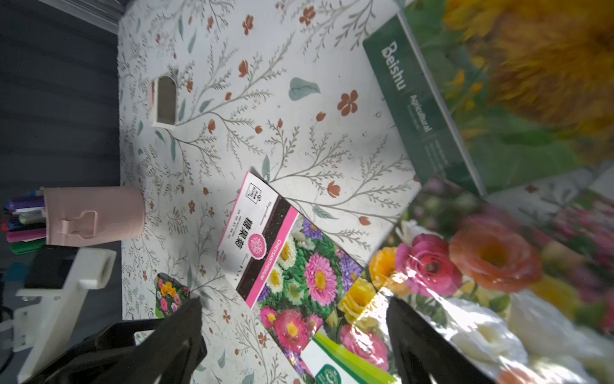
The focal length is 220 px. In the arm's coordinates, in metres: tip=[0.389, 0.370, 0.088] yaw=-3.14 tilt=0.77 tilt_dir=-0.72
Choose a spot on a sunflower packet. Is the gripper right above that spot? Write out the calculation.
Sunflower packet: at (499, 93)
Going straight down, the gripper lands at: (359, 265)
Offset right in the image ~ 0.074 m
Offset up in the image ~ 0.097 m
Image right, in the arm's axes = (cos(yaw), sin(yaw)) = (cos(-3.14), sin(-3.14)) = (-1.000, -0.002)
Image up, in the arm's axes = (-sin(yaw), cos(yaw)) = (0.002, -1.000)
Move = offset right * image right + offset up * image up = 0.074 * (-1.000, -0.002) + 0.097 * (0.002, -1.000) = (-0.074, -0.097) m
Target = tip + move = (0.389, 0.370) + (-0.074, -0.097) = (0.315, 0.273) m
Length of the move = sqrt((-0.074)**2 + (-0.097)**2) = 0.122 m
Lined up (within 0.02 m)? 0.122 >= 0.02, so no
